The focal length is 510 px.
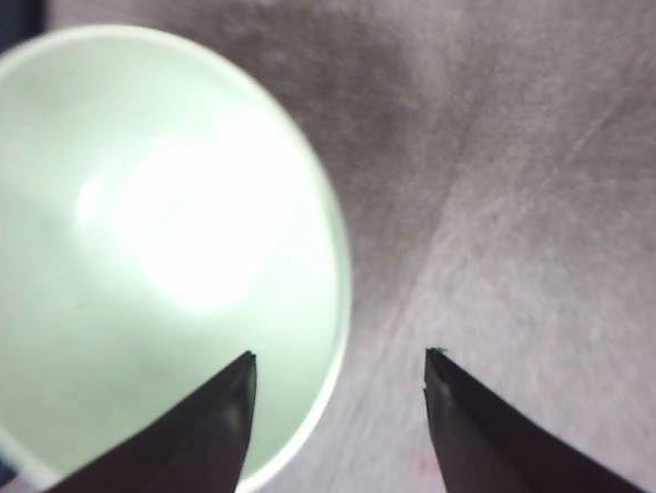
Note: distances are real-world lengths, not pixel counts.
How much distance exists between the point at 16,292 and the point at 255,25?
0.407ft

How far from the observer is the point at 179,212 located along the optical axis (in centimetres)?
19.3

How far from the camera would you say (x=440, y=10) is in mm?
164

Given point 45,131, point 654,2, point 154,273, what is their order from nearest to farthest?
point 654,2
point 45,131
point 154,273

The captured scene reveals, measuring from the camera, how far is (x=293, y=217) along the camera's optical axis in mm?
181

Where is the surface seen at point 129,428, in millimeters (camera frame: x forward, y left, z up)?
(178, 69, -63)

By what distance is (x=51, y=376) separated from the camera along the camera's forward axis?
17.6 cm

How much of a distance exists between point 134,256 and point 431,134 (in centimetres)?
12.0

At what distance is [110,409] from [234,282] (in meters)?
0.06

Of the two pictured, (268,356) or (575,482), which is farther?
(268,356)

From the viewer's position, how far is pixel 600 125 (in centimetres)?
15.7

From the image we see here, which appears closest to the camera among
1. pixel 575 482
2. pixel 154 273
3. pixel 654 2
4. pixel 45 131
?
pixel 575 482

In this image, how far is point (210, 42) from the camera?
0.18 metres

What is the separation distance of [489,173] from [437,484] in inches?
4.49

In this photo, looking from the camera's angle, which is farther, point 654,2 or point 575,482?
point 654,2

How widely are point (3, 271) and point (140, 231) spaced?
0.151 feet

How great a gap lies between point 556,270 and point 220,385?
11.7cm

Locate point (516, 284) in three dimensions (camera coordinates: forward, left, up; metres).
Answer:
(0.170, -0.064, -0.013)

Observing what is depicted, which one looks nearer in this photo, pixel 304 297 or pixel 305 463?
pixel 304 297

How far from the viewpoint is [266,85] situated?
181 mm

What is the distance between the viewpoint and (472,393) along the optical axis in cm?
9.9

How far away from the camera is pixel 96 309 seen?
0.19 meters

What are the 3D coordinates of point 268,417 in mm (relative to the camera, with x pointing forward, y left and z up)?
(162, 19, -54)
